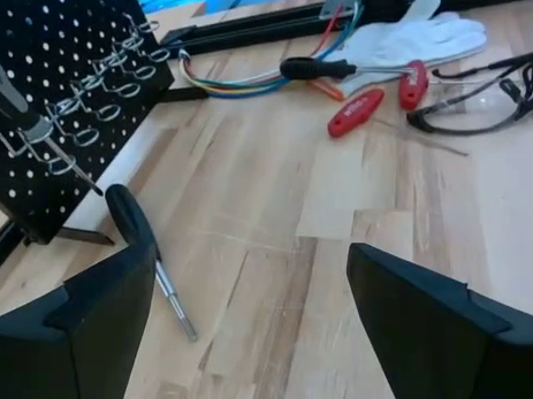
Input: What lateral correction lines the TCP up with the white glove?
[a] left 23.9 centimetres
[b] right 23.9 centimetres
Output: b
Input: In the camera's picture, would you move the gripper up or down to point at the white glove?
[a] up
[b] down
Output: a
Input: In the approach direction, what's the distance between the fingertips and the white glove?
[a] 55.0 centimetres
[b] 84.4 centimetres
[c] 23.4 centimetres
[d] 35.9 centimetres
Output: d
